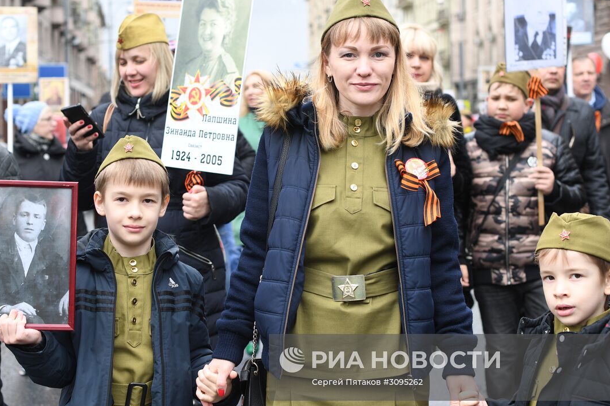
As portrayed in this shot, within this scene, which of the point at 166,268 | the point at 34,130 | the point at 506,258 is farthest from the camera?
the point at 34,130

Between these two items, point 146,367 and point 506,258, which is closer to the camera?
point 146,367

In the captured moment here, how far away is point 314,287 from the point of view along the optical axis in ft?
9.90

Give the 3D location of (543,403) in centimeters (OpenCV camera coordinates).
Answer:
(78, 66, 313)

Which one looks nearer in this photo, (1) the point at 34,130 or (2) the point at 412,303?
(2) the point at 412,303

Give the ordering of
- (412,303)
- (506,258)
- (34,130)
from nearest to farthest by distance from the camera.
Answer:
(412,303), (506,258), (34,130)

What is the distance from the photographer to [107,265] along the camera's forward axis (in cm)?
345

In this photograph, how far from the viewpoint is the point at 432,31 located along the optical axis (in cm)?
7450

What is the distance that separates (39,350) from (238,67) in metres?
2.01

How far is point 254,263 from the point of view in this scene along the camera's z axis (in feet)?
10.3

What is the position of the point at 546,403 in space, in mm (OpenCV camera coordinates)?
(790, 656, 3127)

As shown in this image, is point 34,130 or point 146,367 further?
point 34,130

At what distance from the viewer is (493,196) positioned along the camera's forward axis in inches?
206

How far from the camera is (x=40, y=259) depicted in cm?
336

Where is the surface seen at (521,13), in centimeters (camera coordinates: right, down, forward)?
(140, -123, 618)

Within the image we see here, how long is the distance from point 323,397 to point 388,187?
0.70m

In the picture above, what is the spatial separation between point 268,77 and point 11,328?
5231mm

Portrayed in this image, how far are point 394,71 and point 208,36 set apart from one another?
1.79m

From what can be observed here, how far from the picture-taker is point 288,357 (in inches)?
119

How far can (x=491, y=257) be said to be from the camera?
17.1 ft

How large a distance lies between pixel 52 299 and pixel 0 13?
31.2 ft

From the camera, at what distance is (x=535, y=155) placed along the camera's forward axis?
530cm

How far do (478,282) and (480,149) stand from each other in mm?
745
